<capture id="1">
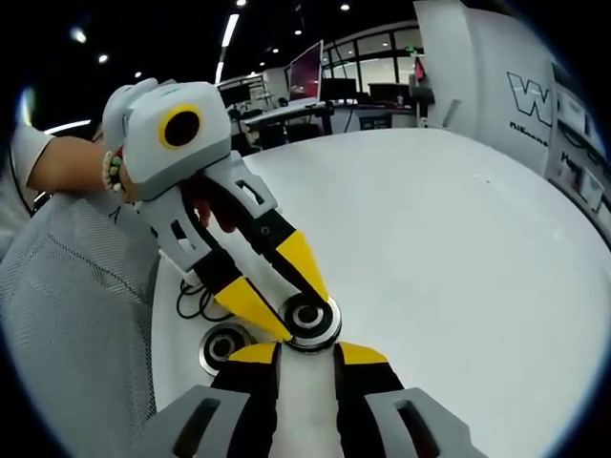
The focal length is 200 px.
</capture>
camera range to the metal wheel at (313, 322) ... 0.119m
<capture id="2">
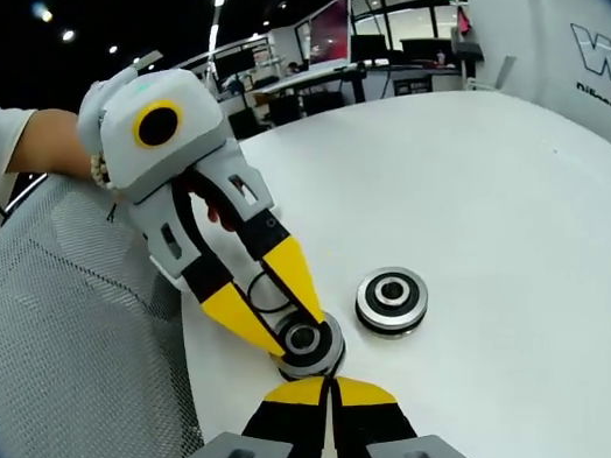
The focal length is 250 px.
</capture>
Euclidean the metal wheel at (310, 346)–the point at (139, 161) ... 0.139m
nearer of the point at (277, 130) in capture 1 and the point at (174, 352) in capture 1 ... the point at (174, 352) in capture 1
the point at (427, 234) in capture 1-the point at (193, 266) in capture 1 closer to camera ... the point at (193, 266) in capture 1
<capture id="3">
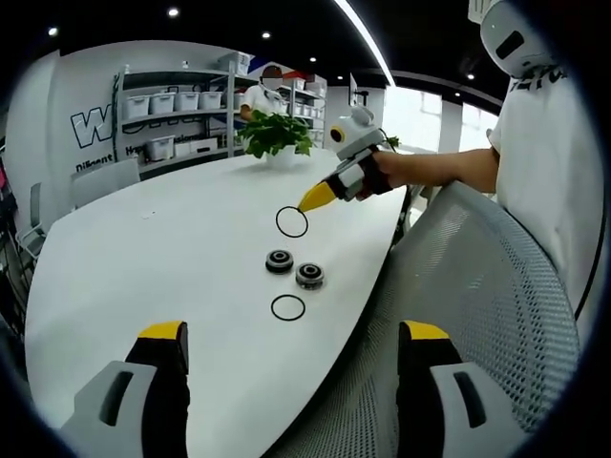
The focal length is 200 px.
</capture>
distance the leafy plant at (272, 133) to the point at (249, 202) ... 0.466m
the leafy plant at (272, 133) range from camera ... 0.846m
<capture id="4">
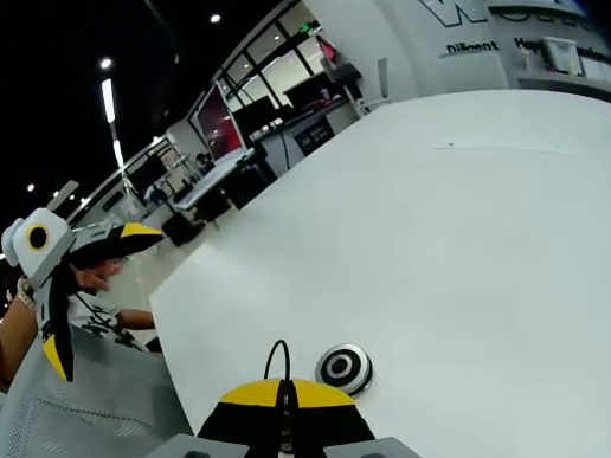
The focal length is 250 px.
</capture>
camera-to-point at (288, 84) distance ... 3.441m
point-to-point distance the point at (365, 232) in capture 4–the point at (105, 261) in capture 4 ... 0.324m
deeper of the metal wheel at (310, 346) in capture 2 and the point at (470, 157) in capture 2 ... the point at (470, 157) in capture 2
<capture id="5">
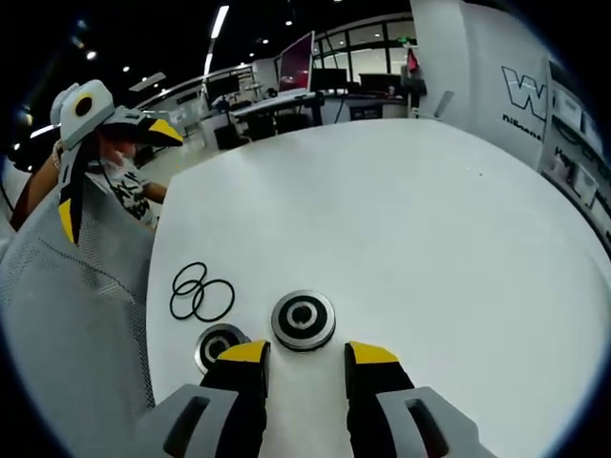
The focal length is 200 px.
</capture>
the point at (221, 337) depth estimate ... 0.114m
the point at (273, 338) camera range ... 0.131m
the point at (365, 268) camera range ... 0.168m
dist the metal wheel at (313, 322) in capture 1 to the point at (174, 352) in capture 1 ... 0.122m
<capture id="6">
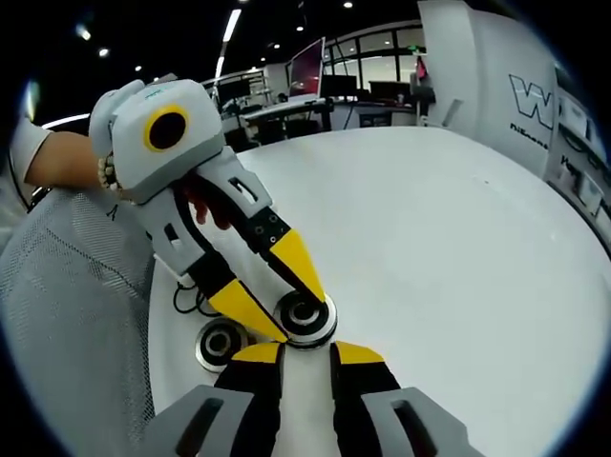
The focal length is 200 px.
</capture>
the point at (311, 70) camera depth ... 0.504m
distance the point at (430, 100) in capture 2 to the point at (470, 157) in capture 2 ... 0.417m
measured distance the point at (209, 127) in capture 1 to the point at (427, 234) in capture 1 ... 0.222m
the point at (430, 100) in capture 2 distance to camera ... 0.563m
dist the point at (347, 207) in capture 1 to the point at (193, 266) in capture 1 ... 0.197m
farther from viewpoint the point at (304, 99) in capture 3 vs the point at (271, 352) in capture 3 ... the point at (304, 99) in capture 3
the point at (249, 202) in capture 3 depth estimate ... 0.562m
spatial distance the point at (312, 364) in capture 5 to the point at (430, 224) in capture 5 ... 0.189m
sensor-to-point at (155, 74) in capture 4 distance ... 2.740m
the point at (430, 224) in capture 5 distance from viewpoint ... 0.199m
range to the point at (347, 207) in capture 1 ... 0.251m
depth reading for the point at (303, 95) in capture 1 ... 0.603m
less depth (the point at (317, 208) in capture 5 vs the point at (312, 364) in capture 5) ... the point at (312, 364) in capture 5
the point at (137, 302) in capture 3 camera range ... 0.214m
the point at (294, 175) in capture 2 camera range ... 0.326m
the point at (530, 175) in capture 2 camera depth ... 0.213m
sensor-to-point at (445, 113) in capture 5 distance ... 1.298m
